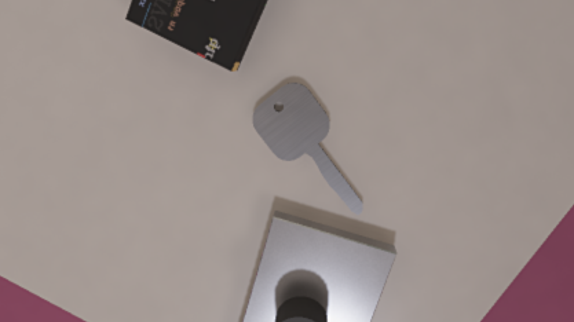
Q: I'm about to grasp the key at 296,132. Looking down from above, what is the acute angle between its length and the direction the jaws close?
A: 51 deg
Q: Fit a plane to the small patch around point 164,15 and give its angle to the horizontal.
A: 0 deg
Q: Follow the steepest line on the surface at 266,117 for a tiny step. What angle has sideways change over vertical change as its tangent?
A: 90 deg
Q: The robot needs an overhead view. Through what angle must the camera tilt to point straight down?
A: 12 deg
